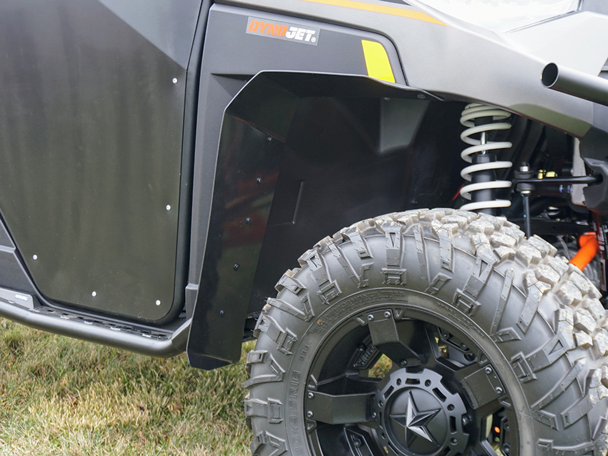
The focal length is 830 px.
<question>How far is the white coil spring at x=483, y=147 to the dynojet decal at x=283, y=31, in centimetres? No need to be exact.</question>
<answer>47 centimetres</answer>
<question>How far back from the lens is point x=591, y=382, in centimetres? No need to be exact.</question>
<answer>145 centimetres</answer>
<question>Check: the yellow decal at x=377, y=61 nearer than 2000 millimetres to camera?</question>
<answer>yes</answer>
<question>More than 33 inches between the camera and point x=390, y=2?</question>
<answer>yes</answer>
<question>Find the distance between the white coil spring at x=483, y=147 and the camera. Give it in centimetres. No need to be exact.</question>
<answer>167 centimetres</answer>
